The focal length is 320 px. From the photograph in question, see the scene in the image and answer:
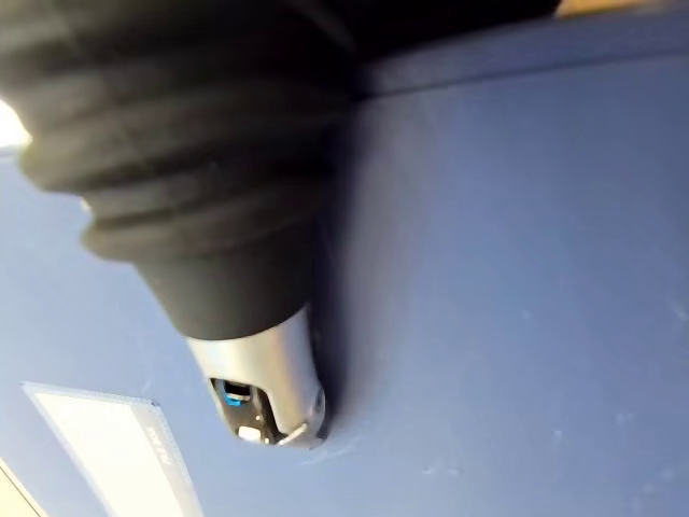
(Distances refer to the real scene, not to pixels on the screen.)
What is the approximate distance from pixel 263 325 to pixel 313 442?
0.201 feet

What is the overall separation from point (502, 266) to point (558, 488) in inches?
4.42

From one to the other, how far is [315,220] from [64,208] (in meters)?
0.114

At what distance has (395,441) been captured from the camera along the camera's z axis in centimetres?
12.7

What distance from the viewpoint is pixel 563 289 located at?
8.8cm

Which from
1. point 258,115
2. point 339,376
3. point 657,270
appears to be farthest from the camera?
point 339,376

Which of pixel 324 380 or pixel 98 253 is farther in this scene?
pixel 324 380

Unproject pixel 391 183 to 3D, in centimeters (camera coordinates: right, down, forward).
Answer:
(1.5, -2.4, 8.8)

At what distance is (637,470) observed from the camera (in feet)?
0.431

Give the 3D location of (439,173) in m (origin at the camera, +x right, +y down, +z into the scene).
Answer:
(0.028, -0.026, 0.085)

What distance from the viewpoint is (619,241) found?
0.082 metres

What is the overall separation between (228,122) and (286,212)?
2.4cm

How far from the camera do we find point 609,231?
81 mm

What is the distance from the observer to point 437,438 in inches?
4.80

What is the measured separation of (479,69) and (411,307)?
64mm

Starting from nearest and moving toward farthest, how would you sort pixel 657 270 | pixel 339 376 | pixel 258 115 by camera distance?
pixel 258 115 < pixel 657 270 < pixel 339 376

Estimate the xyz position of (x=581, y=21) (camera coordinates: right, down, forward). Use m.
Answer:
(0.049, -0.050, 0.063)

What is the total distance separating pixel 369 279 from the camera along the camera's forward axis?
0.099m

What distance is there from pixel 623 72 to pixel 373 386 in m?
0.110

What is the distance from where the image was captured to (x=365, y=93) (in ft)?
0.255

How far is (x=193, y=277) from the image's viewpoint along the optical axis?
7.9 cm

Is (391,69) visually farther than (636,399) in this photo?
No
